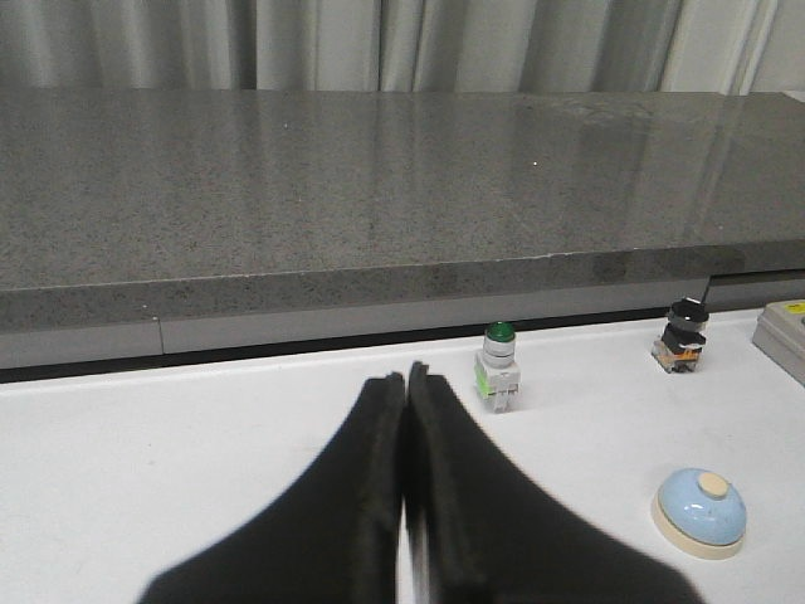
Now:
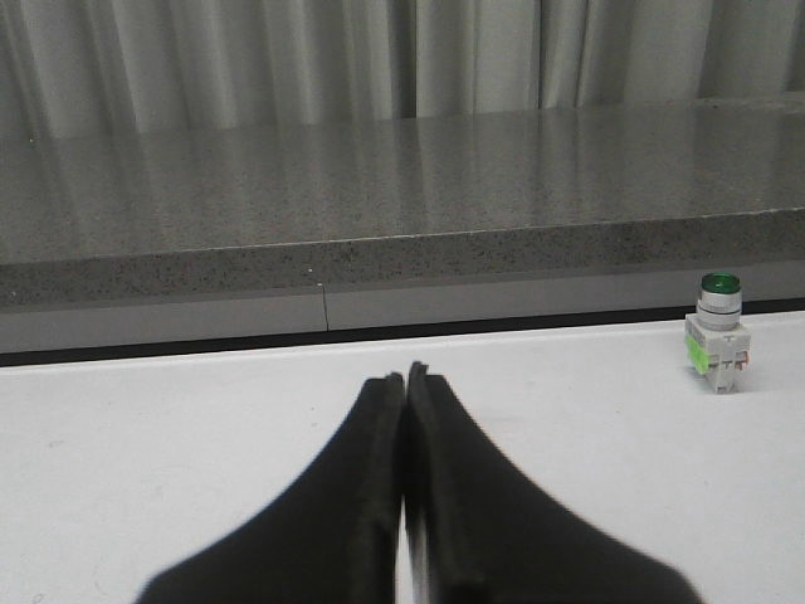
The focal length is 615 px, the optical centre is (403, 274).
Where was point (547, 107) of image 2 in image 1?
[386, 90]
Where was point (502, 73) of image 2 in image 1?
[343, 53]
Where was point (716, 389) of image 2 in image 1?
[494, 409]
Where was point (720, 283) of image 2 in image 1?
[499, 334]
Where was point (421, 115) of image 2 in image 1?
[262, 87]
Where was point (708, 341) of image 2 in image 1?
[489, 377]
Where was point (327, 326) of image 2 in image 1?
[163, 350]
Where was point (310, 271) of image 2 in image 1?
[144, 307]
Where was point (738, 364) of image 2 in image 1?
[511, 392]
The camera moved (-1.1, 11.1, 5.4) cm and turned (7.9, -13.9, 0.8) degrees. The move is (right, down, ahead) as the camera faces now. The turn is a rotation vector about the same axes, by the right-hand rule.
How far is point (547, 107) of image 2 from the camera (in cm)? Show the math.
In image 1: (386, 90)
Lens distortion: small
With the camera's turn undone = (386, 90) rotated by (-7.9, 13.9, -0.8) degrees = (534, 176)
Parallax in y = 176 - 107 = 69 px
Pixels from centre = 176 - 274 = -98 px
Depth = (focal length × move down - pixels from centre × move ahead) / parallax = (615 × 11.1 - (-98) × 5.4) / 69 = (6826.5 - (-529.2)) / 69 = 7355.7 / 69 = 106.6 cm
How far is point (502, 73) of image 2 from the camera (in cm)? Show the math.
In image 1: (343, 53)
Lens distortion: small
With the camera's turn undone = (343, 53) rotated by (-7.9, 13.9, -0.8) degrees = (490, 144)
Parallax in y = 144 - 73 = 71 px
Pixels from centre = 144 - 274 = -130 px
Depth = (focal length × move down - pixels from centre × move ahead) / parallax = (615 × 11.1 - (-130) × 5.4) / 71 = (6826.5 - (-702)) / 71 = 7528.5 / 71 = 106.0 cm
